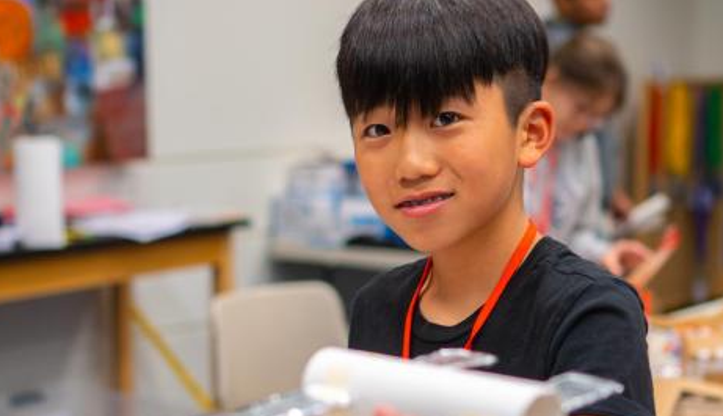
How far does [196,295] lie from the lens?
447cm

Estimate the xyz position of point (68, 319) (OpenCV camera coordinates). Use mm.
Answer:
(-1008, 383, 4103)

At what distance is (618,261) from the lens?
8.87 feet

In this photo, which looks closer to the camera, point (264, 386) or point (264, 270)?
point (264, 386)

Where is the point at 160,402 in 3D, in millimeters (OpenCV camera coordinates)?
(-656, 635, 3887)

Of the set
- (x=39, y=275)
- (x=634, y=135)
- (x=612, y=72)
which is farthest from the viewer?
(x=634, y=135)

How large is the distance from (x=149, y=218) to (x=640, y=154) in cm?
345

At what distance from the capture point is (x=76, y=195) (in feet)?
13.1

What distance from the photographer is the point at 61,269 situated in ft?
11.2

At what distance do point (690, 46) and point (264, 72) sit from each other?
139 inches

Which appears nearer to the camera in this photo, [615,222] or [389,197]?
[389,197]

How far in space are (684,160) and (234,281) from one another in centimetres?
297

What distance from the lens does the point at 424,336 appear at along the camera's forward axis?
1.07 metres

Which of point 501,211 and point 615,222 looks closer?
point 501,211

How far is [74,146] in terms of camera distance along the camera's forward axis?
12.9 feet

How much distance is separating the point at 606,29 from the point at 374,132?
18.5ft

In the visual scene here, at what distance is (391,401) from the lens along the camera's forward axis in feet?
2.38

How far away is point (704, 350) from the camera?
8.30 feet

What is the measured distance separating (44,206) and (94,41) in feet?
2.47

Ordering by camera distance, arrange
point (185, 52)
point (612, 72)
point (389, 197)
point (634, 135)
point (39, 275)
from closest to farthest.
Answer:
point (389, 197) < point (612, 72) < point (39, 275) < point (185, 52) < point (634, 135)

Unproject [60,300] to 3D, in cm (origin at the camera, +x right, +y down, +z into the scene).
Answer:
(-103, 32, 407)

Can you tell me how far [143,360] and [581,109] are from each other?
7.11 feet

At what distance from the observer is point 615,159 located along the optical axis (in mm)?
5726
